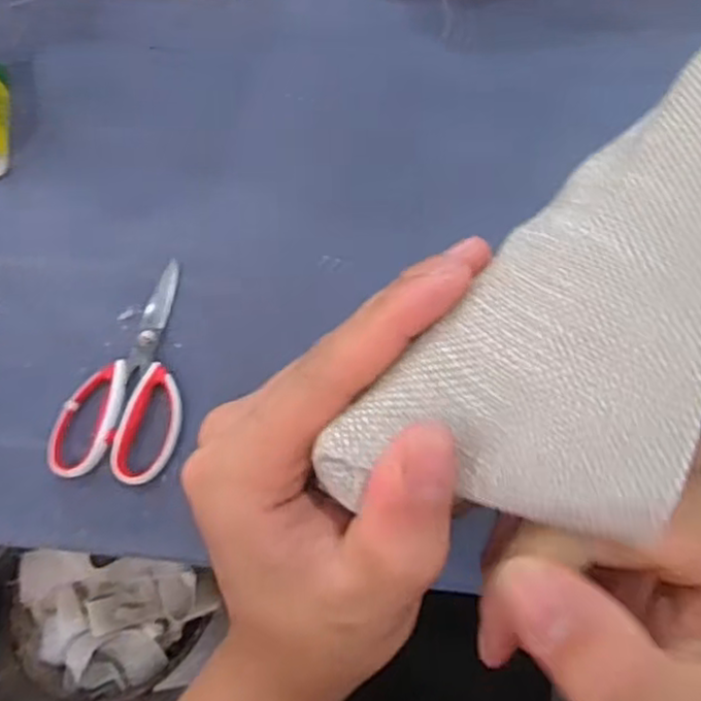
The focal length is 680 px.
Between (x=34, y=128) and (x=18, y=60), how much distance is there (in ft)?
0.334

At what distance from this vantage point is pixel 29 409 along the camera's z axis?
0.678m

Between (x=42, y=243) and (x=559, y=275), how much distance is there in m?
0.664

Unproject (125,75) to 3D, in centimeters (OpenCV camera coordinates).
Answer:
(-24.8, -31.8, 77.5)

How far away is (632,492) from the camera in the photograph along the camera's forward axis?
0.564 feet

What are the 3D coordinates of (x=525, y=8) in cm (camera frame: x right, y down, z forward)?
(19.8, -38.7, 69.0)

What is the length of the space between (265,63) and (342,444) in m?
0.659

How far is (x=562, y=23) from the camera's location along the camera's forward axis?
2.163ft

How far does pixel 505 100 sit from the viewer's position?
0.671 m

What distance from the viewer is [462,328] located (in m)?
0.197

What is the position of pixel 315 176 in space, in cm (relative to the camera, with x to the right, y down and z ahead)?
(-3.2, -19.2, 72.4)

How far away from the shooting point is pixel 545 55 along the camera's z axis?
0.657 metres

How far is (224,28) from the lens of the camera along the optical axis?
771 mm

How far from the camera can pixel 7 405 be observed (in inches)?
26.89

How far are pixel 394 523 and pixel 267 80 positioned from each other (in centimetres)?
66.1

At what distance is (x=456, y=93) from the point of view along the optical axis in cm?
69.4

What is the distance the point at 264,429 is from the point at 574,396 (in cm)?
9.0
